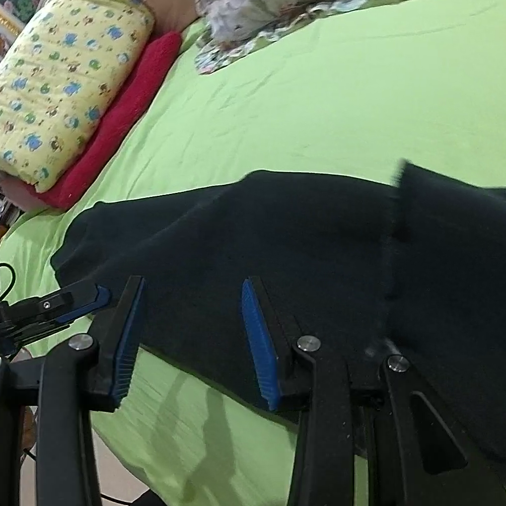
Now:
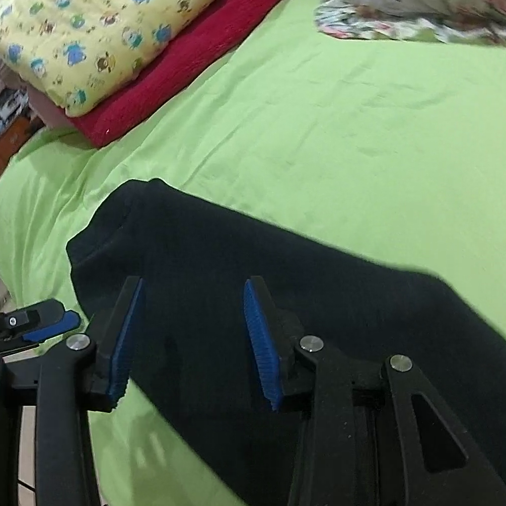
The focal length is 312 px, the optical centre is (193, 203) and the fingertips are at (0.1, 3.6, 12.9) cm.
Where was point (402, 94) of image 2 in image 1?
[243, 90]
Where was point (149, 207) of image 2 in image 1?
[98, 219]
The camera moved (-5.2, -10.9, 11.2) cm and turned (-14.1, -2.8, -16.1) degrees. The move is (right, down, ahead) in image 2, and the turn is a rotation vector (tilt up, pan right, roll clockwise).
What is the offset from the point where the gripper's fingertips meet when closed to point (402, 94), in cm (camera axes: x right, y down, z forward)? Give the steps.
In image 1: (243, 90)
Lens distortion: too large to triangulate
Depth by eye: about 21.4 cm
Right of the camera: about 18.3 cm
Down from the camera: about -9.5 cm
Offset = (right, down, depth) - fingertips = (18.3, -9.5, 21.4) - (0.1, 3.6, 12.9) = (18.2, -13.1, 8.5) cm
Would the fingertips close on that exact spot? no
